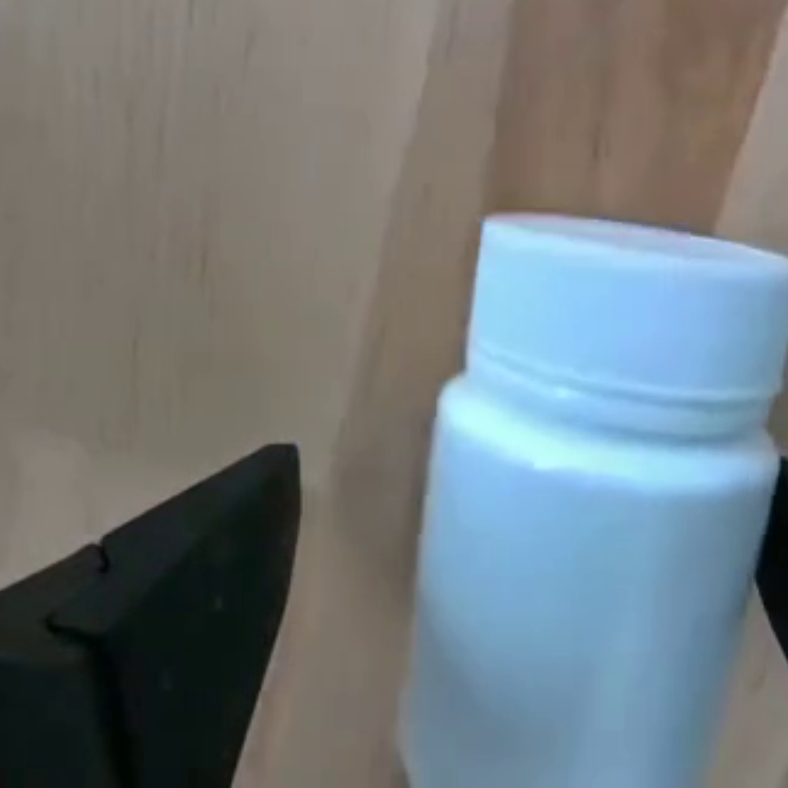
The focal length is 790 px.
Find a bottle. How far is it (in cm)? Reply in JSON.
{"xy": [606, 459], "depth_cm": 8.2}
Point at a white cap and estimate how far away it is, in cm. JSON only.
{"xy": [633, 311], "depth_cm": 8.0}
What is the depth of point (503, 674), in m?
0.090
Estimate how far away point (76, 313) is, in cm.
11.6
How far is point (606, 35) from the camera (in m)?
0.110
